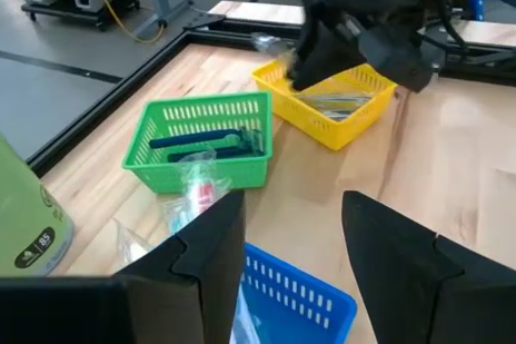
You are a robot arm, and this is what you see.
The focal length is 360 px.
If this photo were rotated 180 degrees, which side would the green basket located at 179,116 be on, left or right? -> Right
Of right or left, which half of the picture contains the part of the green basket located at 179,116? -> Left
